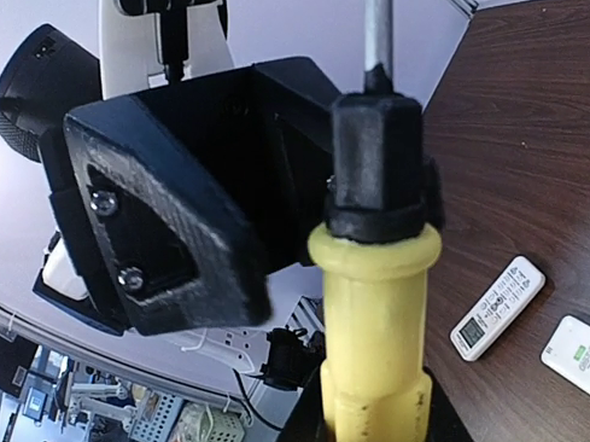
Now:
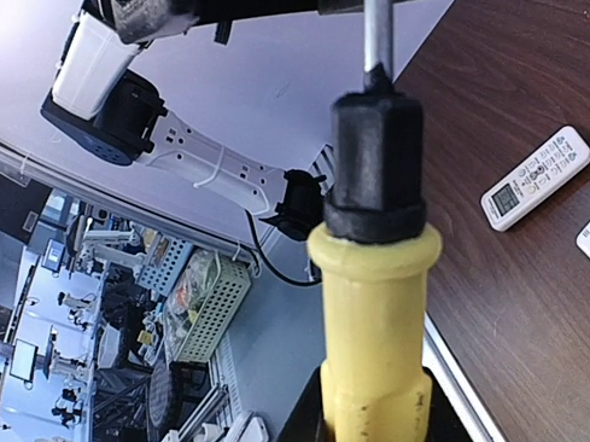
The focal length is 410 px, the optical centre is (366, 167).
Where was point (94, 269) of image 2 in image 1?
[78, 420]
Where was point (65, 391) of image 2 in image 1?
out of view
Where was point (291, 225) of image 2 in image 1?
[276, 381]
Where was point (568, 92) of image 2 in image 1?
[517, 223]
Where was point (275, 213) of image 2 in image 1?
[260, 373]
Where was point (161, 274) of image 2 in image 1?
[153, 428]
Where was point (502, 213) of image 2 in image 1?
[471, 344]
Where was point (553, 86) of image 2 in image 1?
[502, 219]
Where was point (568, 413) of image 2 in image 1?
out of view
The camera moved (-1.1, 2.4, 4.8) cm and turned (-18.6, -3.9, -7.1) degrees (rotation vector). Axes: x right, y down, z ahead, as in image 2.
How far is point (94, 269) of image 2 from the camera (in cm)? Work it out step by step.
Match in image 1: (78, 420)
Lens distortion: too large to triangulate
Depth ≈ 337.6 cm
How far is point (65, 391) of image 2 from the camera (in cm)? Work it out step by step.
Match in image 1: out of view, so can't triangulate
Depth ≈ 224.4 cm
